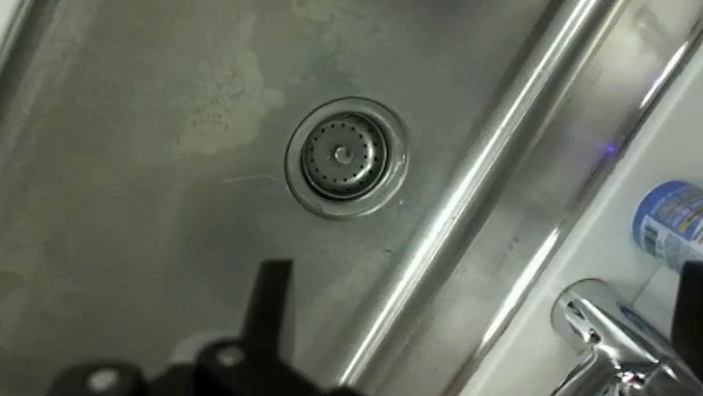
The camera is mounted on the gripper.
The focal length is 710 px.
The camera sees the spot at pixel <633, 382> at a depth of 0.504m.
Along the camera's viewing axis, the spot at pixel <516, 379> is 0.620m out.
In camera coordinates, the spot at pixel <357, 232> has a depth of 0.682m.
